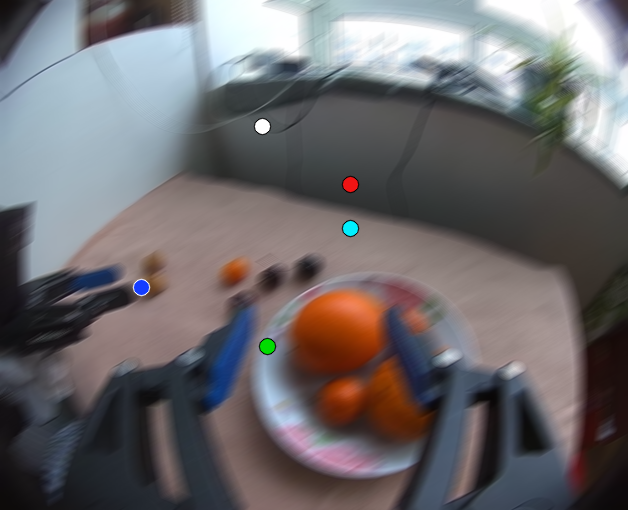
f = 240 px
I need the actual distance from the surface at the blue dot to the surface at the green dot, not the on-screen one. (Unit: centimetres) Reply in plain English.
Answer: It comes to 21.7 centimeters.
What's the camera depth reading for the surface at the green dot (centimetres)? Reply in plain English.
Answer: Around 18.4 centimeters.
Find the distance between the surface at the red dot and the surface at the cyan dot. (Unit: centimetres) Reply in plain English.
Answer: It comes to 18.2 centimeters.
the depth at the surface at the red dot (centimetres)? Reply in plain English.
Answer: 48.7 centimeters from the camera.
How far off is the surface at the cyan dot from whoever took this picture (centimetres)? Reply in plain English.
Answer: Close to 33.8 centimeters.
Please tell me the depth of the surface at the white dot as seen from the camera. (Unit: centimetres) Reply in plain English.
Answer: The depth is 49.1 centimeters.
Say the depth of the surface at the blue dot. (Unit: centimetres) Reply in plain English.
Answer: Close to 26.5 centimeters.
